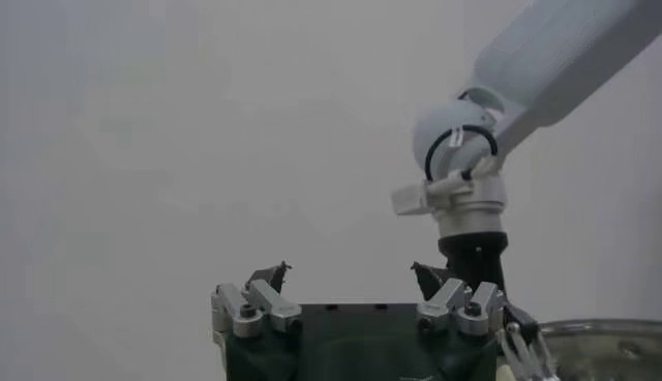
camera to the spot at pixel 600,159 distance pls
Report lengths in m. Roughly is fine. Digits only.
0.78

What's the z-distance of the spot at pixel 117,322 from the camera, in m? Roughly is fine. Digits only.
0.62

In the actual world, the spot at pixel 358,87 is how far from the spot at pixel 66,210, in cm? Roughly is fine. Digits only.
62

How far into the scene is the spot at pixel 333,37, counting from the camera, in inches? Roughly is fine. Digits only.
28

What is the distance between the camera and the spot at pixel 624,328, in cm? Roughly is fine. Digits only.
39

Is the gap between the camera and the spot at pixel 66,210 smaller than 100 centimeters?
Yes.

